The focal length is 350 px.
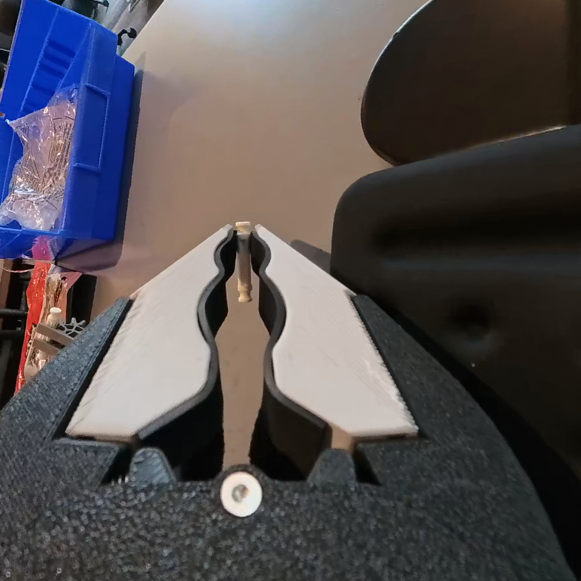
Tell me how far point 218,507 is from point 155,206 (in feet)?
0.85

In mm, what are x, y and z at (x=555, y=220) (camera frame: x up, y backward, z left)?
(16, -83, -56)

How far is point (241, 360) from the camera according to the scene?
178 mm

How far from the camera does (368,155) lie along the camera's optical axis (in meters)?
0.14

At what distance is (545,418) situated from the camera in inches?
3.22

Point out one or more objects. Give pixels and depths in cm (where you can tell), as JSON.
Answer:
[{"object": "pale counter", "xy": [283, 36], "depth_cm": 18.0}, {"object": "small pale pin", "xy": [242, 268]}]

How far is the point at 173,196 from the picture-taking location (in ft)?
0.82

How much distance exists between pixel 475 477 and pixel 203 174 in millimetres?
211

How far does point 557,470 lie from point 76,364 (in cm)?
10.0

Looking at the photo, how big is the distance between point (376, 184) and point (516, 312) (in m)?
0.05

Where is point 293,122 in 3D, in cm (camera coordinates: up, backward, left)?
(8.3, -16.9, 0.0)

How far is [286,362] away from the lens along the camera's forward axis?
3.07 inches

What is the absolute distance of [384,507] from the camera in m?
0.05

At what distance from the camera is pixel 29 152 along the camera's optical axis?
1.248 ft

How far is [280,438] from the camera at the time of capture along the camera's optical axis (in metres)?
0.08
